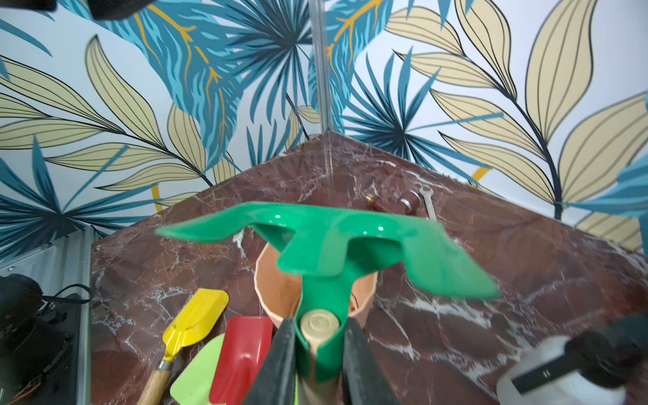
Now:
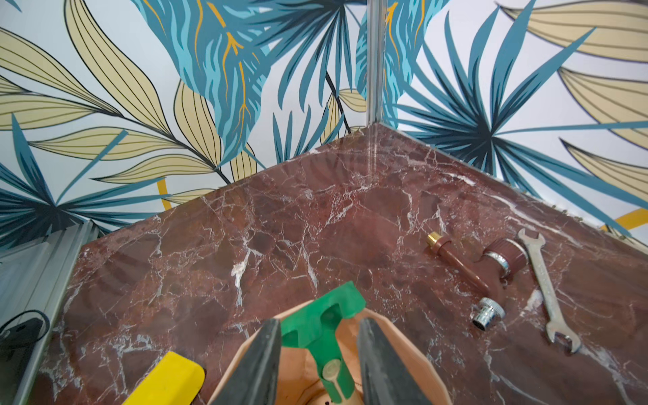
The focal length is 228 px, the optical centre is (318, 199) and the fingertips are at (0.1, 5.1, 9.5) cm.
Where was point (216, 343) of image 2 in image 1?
[232, 280]
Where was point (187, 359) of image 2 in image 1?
[214, 289]
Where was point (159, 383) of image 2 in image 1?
[200, 301]
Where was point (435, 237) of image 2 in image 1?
[370, 197]
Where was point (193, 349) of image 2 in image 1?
[216, 286]
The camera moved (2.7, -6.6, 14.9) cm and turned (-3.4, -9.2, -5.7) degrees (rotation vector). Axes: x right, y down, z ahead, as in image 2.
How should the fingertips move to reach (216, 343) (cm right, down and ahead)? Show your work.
Same point in image 1: (232, 280)
Lens distortion: small
Corrected for the turn = (232, 280) rotated by (3.4, 9.2, 5.7) degrees = (266, 255)
Parallax in y = 255 - 343 = -88 px
Pixels from centre = 255 - 199 = 56 px
Depth = (focal length · move down - pixels from centre · move ahead) / parallax = (228 · (-6.6) - 56 · 14.9) / (-88) = (-1504.8 - 834.4) / (-88) = -2339.2 / (-88) = 26.6 cm
Right of the camera ≈ -11.9 cm
Down from the camera ≈ 15.7 cm
From the fingertips = (right, down, depth) - fingertips = (-11.9, 15.7, 26.6) - (0.1, 5.1, 9.5) = (-12.0, 10.6, 17.1) cm
Is that point where the fingertips would close? no
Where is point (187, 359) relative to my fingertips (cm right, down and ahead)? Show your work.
Same point in image 1: (214, 289)
Lens distortion: small
Corrected for the turn = (214, 289) rotated by (3.4, 9.2, 5.7) degrees = (250, 261)
Parallax in y = 261 - 359 = -98 px
Pixels from centre = 261 - 199 = 62 px
Depth = (focal length · move down - pixels from centre · move ahead) / parallax = (228 · (-6.6) - 62 · 14.9) / (-98) = (-1504.8 - 923.8) / (-98) = -2428.6 / (-98) = 24.8 cm
Right of the camera ≈ -14.3 cm
Down from the camera ≈ 16.4 cm
From the fingertips = (right, down, depth) - fingertips = (-14.3, 16.4, 24.8) - (0.1, 5.1, 9.5) = (-14.4, 11.3, 15.3) cm
Is that point where the fingertips would close? no
